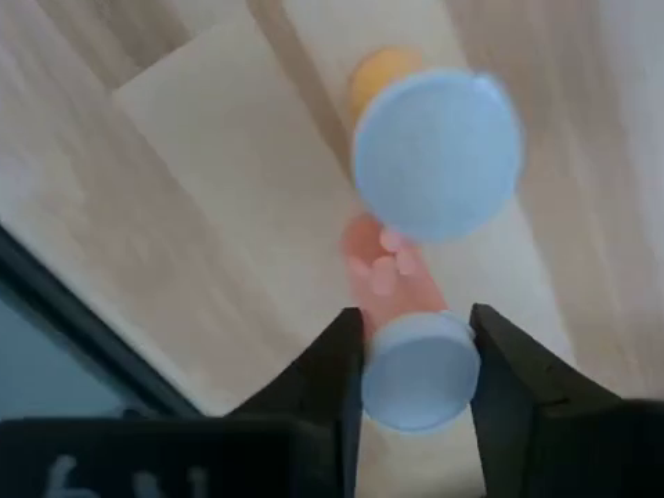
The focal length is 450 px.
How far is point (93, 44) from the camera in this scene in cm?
11.9

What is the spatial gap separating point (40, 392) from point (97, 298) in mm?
52

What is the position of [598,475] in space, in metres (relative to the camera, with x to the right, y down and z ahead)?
(0.033, 0.028, 0.055)

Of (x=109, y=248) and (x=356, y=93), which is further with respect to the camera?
(x=109, y=248)

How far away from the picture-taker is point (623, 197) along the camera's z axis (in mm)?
145

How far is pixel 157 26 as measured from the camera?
0.118 meters

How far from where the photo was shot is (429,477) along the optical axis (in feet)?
0.726

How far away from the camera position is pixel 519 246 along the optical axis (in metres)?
0.154

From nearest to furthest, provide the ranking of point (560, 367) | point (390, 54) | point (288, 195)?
point (560, 367) < point (390, 54) < point (288, 195)

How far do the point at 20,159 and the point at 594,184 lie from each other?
0.174 meters

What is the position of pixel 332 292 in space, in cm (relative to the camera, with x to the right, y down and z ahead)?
(0.0, 1.5, 16.2)

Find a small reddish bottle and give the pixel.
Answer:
[383, 270]

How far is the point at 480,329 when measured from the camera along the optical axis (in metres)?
0.094

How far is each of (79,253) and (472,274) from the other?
0.132 metres

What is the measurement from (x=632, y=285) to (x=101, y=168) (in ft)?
0.611

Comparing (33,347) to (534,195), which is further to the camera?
(33,347)

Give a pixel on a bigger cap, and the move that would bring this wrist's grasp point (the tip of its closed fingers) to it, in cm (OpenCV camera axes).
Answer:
[437, 139], offset (-0.1, -3.6, -3.9)

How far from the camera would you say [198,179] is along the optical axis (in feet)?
0.456

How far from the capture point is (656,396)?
0.196m
